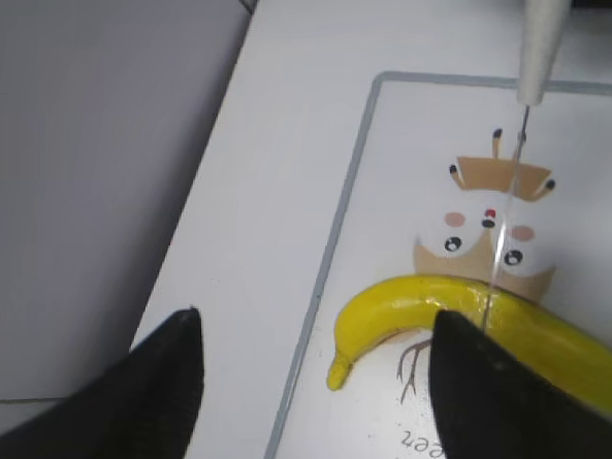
### How far away does the board at (406, 167) sit from the point where this was shot? Give it in meters. Just the number.
0.368

### From the camera, how far is point (240, 41)? Give it in meters. Just the number.
0.483

### So how far away from us is point (117, 447) in this picture? Give it in meters. Just the number.
0.074

